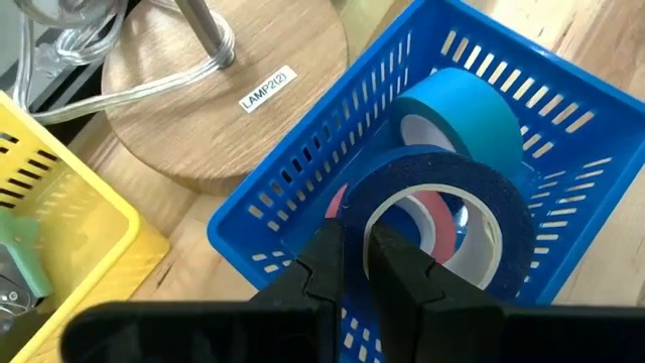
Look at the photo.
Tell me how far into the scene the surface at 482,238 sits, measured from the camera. The camera is 10.6 centimetres from the surface at 482,238.
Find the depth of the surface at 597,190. Depth: 11.7 centimetres.
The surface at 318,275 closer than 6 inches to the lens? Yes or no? Yes
